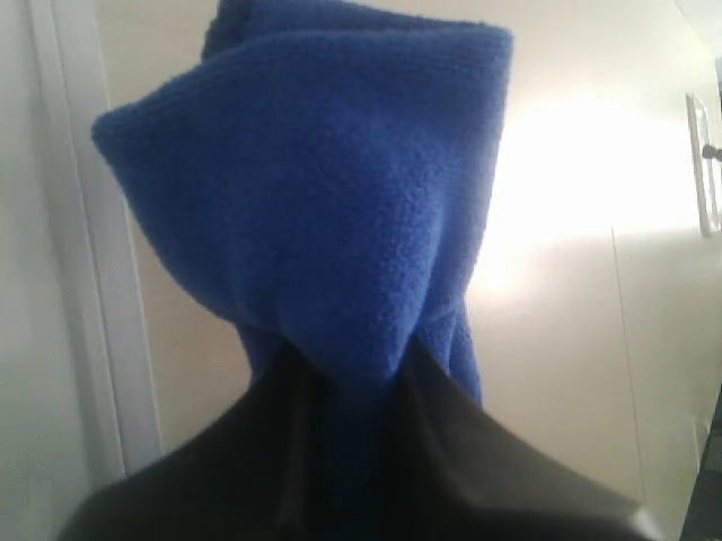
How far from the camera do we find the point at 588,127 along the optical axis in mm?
458

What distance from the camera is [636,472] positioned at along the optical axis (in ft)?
1.520

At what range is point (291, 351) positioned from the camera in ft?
0.346

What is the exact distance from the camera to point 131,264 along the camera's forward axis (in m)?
0.142

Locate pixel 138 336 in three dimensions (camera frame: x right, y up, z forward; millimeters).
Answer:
(-56, -23, 141)

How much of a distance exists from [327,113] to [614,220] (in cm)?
45.9

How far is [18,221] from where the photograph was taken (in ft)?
0.404

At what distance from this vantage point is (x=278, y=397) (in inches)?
3.42

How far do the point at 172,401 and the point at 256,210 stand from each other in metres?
0.076

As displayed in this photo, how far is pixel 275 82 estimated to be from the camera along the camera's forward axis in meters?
0.089

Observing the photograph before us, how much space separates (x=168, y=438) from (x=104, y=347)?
0.099ft

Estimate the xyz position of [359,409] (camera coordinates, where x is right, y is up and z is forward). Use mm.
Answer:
(0, -30, 101)

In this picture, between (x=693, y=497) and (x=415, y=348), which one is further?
(x=693, y=497)

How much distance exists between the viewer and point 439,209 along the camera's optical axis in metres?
0.100

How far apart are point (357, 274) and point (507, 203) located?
24.2cm

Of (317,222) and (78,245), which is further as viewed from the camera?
(78,245)

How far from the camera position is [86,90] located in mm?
138

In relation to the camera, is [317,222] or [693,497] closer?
[317,222]

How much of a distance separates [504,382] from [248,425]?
23.9 centimetres

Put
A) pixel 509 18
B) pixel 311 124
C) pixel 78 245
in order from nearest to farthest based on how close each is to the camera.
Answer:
pixel 311 124, pixel 78 245, pixel 509 18

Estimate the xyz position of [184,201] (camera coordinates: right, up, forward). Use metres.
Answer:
(-0.031, 0.008, 0.100)

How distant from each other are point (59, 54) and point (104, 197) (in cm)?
3.5

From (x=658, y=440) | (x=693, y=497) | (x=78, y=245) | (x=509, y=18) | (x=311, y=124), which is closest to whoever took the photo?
(x=311, y=124)
